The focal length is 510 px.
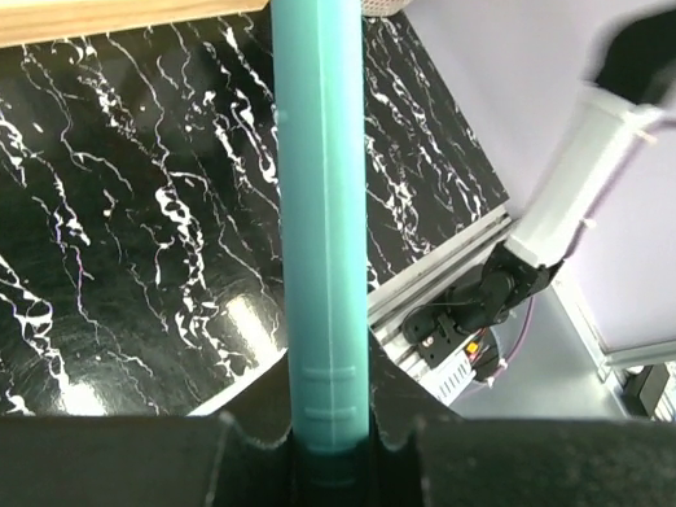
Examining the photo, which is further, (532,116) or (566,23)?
(532,116)

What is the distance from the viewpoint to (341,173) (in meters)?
0.063

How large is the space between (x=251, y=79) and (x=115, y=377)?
0.383 m

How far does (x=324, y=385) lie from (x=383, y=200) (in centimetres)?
63.0

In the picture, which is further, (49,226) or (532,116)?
(532,116)

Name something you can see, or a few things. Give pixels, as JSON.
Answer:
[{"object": "teal plastic hanger", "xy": [321, 183]}]

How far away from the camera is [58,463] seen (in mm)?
32

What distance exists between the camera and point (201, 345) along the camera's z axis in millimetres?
475

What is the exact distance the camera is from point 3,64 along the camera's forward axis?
0.458 m

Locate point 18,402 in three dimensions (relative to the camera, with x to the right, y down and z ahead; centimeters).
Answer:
(-24.1, 11.2, 37.9)

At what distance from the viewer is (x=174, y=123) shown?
539mm

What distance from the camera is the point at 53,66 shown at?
48.5 cm

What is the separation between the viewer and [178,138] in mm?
536

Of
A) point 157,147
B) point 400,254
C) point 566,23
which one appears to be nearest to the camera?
point 157,147

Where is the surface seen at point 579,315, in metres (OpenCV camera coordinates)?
(0.423, 0.109, 0.870)

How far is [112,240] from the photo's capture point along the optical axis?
46.1cm

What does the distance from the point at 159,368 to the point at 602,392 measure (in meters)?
0.737

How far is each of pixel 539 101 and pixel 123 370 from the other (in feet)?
2.360
